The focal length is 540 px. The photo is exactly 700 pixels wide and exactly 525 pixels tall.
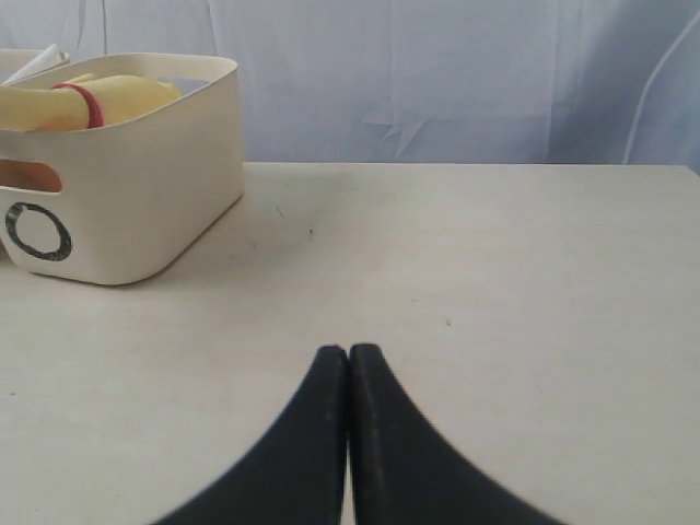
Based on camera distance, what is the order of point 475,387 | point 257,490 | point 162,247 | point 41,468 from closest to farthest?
point 257,490
point 41,468
point 475,387
point 162,247

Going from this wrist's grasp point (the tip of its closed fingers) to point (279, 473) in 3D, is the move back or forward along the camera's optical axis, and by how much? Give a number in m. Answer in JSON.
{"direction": "back", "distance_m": 0.050}

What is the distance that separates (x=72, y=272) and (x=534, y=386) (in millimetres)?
376

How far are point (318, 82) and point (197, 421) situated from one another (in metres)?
0.546

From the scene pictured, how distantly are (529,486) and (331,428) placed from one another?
26.1cm

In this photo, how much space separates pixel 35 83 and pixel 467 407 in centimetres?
48.9

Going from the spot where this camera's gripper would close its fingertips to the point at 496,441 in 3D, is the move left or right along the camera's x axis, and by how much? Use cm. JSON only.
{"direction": "right", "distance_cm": 8.8}

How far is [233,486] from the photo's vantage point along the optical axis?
0.220 ft

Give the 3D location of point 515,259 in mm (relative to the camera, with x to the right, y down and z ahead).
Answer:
(152, 18, 492)

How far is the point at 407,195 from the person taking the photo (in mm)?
613

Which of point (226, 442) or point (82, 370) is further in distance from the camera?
point (82, 370)

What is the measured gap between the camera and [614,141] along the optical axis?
0.783 metres

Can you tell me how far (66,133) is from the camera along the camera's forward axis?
15.04 inches

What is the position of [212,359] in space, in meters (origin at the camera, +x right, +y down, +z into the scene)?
(-0.097, 0.086, 0.388)

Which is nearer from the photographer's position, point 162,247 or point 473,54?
point 162,247

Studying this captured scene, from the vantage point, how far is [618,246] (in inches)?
20.05

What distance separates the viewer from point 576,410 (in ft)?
1.122

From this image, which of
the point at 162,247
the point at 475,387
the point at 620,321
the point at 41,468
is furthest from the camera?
the point at 162,247

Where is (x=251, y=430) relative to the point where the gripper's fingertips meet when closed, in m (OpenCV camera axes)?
(-0.060, 0.086, 0.214)

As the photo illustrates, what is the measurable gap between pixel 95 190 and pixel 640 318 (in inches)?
16.70

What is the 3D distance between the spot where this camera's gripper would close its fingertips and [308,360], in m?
0.272

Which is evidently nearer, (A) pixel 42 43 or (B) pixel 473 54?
(B) pixel 473 54

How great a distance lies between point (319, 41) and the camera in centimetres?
73.6

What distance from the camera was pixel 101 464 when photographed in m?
0.315

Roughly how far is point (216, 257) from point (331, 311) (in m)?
0.138

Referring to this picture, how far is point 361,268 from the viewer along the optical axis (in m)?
0.486

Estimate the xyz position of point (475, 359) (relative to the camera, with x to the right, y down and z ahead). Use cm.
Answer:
(9.0, 8.5, 38.2)
